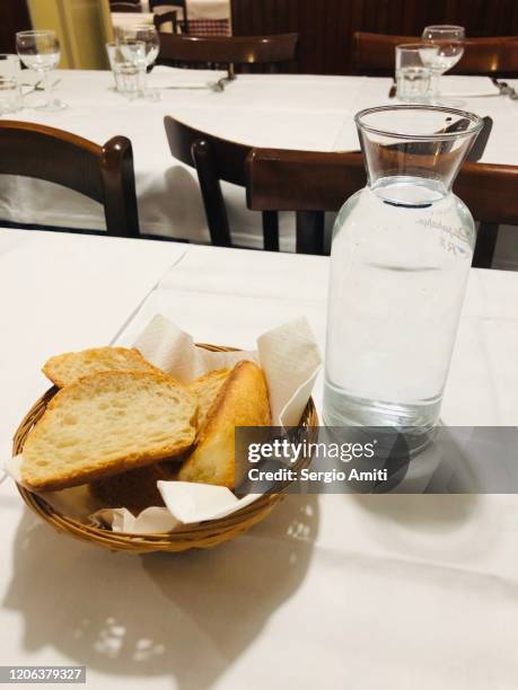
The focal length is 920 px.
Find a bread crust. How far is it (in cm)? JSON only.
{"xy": [224, 424], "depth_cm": 62.5}
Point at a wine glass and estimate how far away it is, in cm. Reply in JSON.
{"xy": [41, 61], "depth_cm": 176.0}
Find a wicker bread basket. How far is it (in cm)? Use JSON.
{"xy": [180, 534], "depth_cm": 57.4}
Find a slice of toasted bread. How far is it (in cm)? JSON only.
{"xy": [107, 430], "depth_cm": 62.9}
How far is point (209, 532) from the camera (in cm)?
57.6
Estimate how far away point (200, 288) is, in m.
0.96
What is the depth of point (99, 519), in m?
0.61
